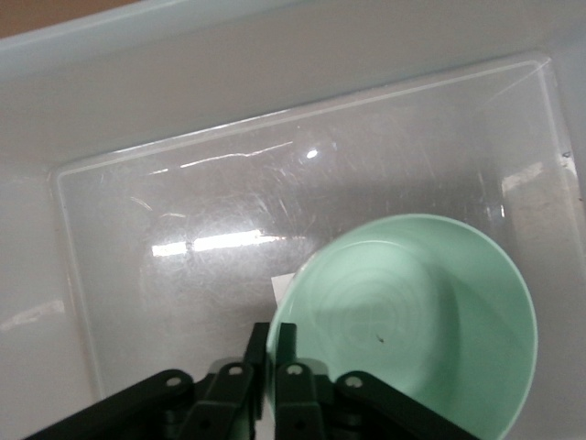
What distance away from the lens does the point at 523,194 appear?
0.637ft

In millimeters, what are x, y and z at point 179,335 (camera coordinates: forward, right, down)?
(209, -69, 66)

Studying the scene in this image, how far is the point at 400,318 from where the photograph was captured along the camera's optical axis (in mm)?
184

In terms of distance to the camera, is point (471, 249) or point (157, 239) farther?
point (157, 239)

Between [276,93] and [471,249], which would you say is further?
[276,93]

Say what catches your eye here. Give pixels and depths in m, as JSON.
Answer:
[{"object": "box floor", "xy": [184, 303], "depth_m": 0.209}, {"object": "bowl", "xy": [421, 321], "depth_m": 0.183}]

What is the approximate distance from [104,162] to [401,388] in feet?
0.696

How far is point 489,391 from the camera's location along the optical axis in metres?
0.156

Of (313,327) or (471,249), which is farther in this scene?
(313,327)

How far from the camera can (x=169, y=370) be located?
0.114 metres

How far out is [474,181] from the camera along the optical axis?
196 millimetres

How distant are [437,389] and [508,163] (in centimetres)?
12.7

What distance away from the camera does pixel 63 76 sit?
0.413 feet

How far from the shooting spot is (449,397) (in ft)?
0.561

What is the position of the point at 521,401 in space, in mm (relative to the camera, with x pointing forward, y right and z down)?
(144, 92, 72)

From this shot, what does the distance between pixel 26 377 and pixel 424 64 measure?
284mm

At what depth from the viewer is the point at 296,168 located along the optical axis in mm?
204
